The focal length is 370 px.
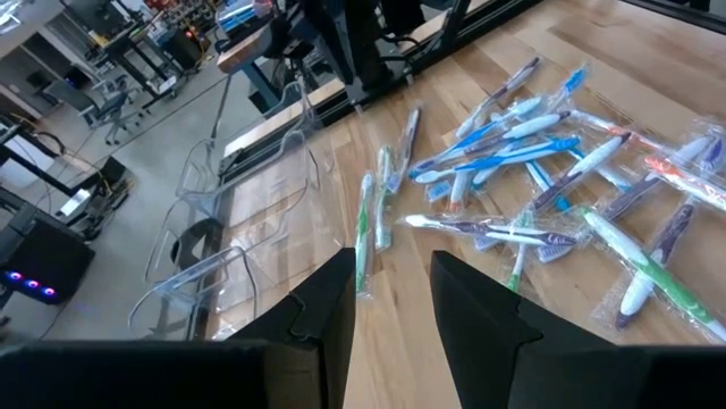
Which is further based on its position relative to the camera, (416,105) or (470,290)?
(416,105)

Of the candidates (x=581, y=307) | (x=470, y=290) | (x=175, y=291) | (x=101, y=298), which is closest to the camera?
(x=470, y=290)

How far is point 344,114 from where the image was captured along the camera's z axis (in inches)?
28.29

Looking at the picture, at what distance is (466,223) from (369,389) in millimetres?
191

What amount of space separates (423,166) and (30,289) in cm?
360.5

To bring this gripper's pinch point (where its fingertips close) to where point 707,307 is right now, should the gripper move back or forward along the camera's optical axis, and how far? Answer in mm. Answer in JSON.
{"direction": "forward", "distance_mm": 152}

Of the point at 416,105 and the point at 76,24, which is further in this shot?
the point at 76,24

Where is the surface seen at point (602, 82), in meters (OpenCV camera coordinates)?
(0.292, -0.154, 0.446)

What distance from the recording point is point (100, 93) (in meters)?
5.247

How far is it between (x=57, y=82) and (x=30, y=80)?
283mm

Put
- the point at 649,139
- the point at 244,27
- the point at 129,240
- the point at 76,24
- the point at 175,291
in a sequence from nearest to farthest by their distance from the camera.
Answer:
the point at 649,139 → the point at 175,291 → the point at 244,27 → the point at 129,240 → the point at 76,24

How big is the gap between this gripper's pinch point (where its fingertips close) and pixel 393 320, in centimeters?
29.2

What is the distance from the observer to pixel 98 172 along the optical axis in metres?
4.040

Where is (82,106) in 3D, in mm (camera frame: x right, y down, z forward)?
(-4017, -1437, 5147)

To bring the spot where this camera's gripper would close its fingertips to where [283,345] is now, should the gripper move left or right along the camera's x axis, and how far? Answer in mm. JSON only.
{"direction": "left", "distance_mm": 19}

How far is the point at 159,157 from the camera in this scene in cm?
411.5

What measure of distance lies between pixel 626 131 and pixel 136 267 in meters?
3.224

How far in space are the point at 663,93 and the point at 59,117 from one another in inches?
261.17

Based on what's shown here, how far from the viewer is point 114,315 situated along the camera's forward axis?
2520 millimetres

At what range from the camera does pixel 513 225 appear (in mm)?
356

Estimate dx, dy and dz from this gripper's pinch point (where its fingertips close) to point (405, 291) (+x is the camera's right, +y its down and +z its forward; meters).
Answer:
(0.033, 0.071, 0.288)

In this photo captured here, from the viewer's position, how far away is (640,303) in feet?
0.917

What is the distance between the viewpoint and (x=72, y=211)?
3.659m

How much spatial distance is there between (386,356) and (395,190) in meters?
0.217

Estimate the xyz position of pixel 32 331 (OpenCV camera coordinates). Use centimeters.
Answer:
(-261.1, 96.7, 284.8)

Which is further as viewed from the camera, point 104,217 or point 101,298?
point 104,217

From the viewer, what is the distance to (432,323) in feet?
1.179
